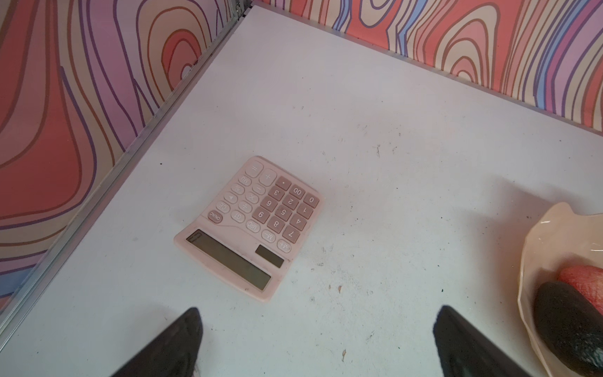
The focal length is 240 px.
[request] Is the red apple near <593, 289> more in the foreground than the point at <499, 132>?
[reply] yes
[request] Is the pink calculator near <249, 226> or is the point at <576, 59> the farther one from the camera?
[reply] the point at <576, 59>
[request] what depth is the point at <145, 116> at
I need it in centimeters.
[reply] roughly 40.2 cm
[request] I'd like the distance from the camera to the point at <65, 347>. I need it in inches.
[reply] roughly 10.0 in
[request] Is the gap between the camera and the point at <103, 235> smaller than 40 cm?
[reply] yes
